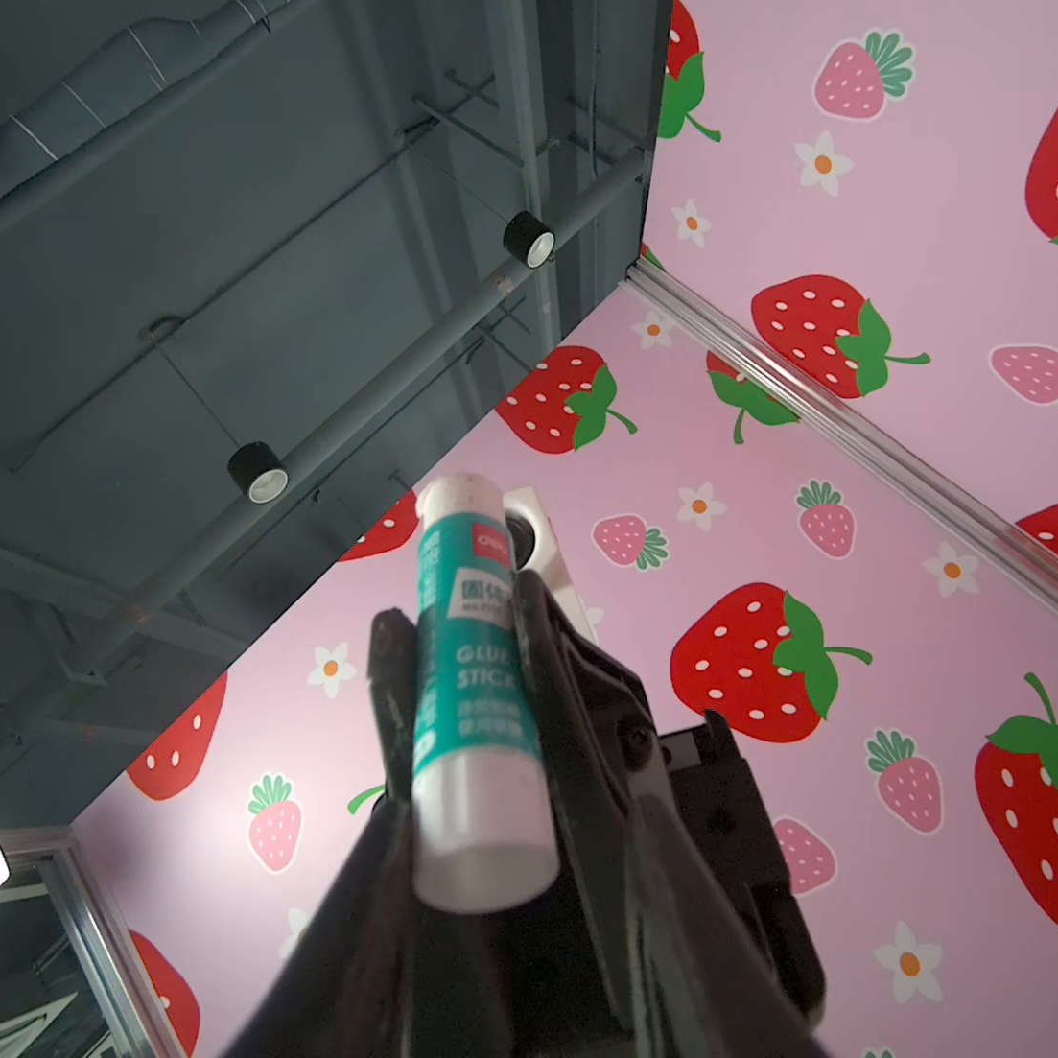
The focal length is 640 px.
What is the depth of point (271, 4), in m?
1.491
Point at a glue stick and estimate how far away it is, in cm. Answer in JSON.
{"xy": [485, 868], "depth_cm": 8.2}
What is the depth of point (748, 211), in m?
0.749
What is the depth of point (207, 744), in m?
0.781
